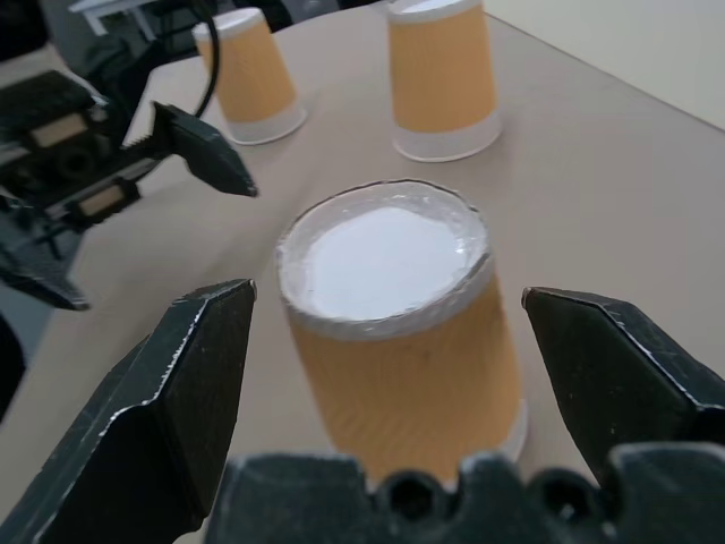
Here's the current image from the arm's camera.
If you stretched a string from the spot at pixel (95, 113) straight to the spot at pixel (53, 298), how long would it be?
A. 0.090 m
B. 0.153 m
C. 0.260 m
A
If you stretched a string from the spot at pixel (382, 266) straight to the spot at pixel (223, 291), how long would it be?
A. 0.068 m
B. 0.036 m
B
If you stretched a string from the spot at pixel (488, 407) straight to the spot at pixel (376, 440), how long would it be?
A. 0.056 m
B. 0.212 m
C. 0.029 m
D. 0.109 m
C
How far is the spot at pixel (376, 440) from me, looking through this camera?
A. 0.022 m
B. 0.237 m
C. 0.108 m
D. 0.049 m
C
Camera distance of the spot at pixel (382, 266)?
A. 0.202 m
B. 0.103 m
B
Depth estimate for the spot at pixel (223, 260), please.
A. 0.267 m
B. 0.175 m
A
